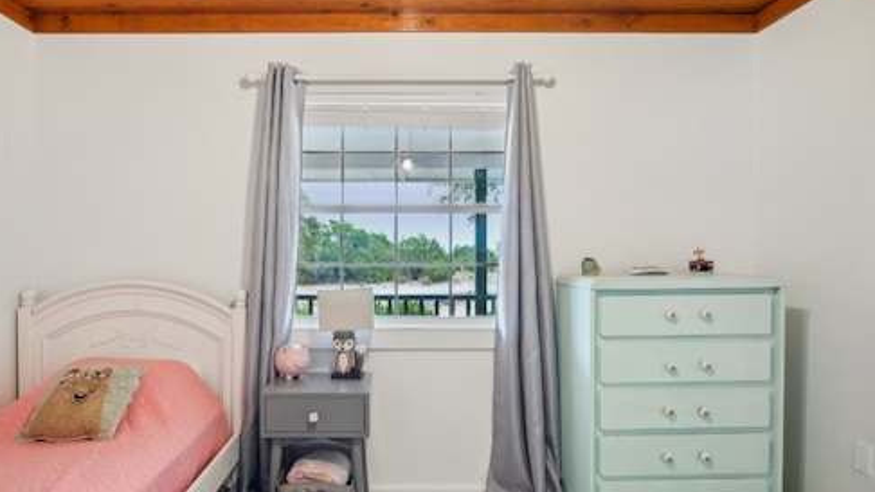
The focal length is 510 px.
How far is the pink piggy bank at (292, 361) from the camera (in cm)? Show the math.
Endpoints: (274, 361), (310, 361)
Actual span ≈ 15.7 cm
Apparent span = 310 - 274 = 36 px
Distance = focal length × actual span / apparent span = 510 × 15.7 / 36 = 222.4 cm
